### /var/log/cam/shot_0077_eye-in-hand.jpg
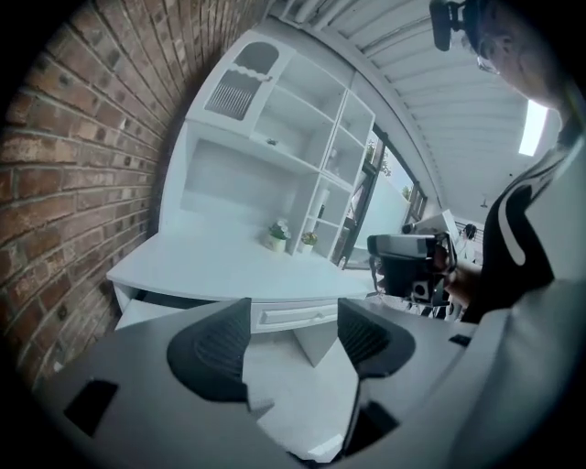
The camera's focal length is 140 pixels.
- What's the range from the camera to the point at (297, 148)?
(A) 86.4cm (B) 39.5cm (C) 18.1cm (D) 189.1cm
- (A) 86.4cm
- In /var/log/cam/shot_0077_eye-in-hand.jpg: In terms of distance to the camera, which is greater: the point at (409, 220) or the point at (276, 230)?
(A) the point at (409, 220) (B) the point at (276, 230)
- (A) the point at (409, 220)
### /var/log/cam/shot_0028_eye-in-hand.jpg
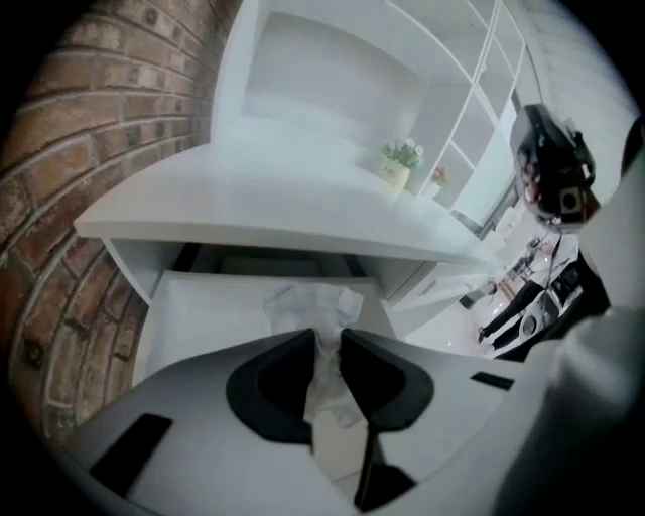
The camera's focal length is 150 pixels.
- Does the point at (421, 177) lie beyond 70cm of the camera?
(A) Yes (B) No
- (B) No
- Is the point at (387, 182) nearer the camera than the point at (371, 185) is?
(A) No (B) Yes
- (A) No
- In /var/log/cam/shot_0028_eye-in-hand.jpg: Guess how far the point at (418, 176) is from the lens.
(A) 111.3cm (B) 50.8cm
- (B) 50.8cm
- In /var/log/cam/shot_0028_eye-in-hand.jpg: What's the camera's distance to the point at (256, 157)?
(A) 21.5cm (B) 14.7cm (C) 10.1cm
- (A) 21.5cm
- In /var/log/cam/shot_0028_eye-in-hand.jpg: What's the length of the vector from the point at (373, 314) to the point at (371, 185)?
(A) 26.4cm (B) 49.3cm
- (A) 26.4cm
